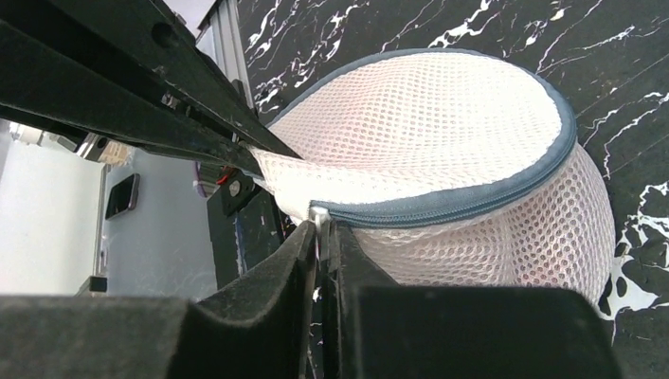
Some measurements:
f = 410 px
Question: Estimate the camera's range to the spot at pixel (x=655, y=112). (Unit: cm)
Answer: 21.7cm

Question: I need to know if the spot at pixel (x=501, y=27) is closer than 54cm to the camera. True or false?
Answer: true

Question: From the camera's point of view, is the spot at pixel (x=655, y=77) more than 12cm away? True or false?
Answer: true

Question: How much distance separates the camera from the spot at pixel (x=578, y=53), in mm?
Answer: 253mm

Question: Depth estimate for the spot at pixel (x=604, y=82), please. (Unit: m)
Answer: 0.239m

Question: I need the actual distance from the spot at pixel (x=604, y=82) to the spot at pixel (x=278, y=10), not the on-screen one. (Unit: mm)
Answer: 432mm

